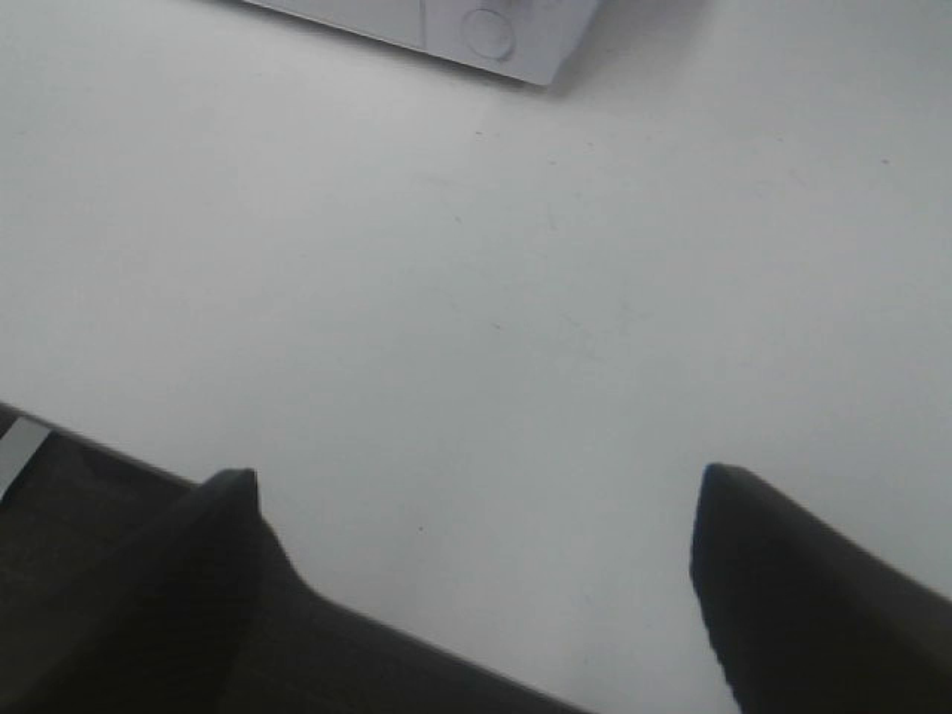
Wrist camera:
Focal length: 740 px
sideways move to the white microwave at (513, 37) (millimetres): right: 33
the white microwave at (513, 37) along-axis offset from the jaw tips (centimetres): 40.5
